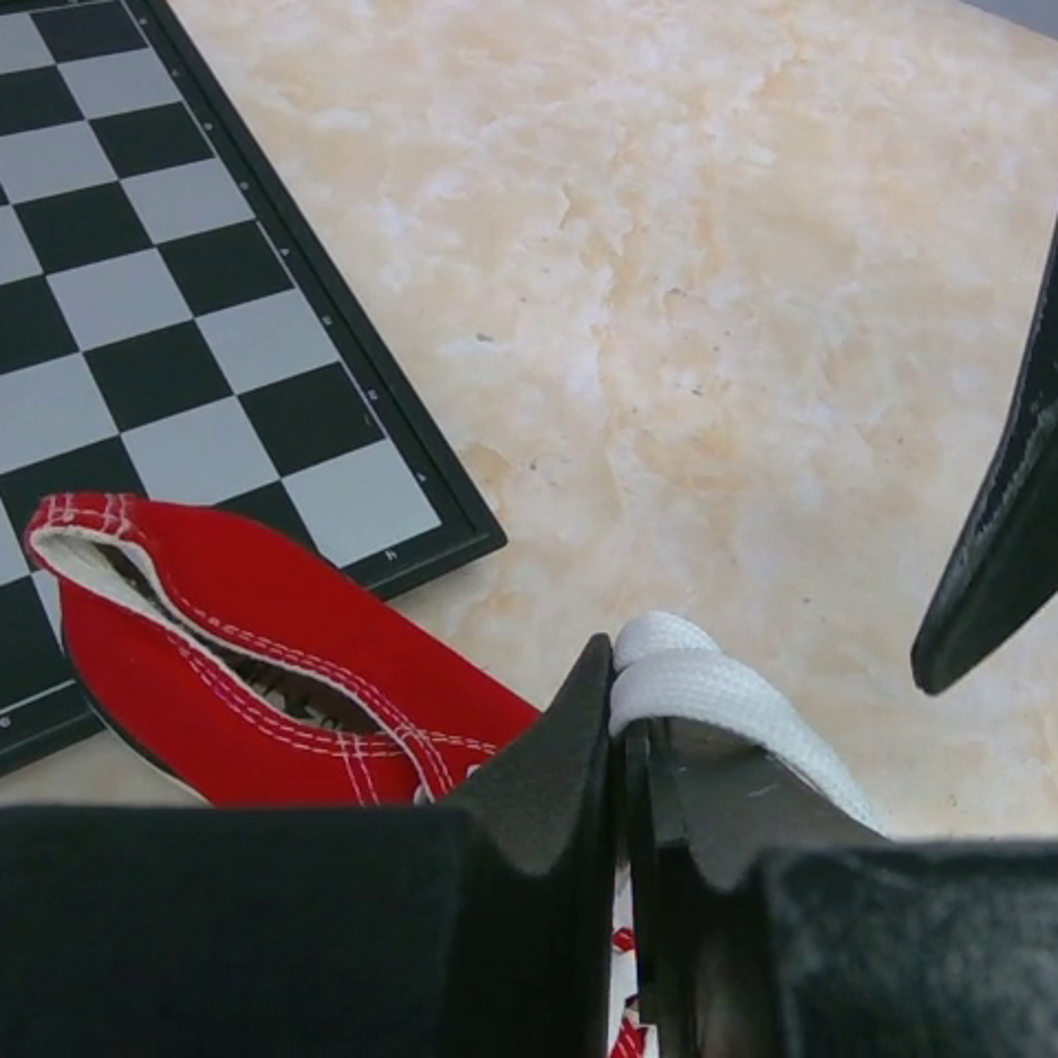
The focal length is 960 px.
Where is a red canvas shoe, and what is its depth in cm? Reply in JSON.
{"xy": [267, 682], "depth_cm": 20.8}
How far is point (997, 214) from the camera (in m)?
0.458
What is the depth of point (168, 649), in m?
0.200
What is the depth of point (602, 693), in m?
0.113
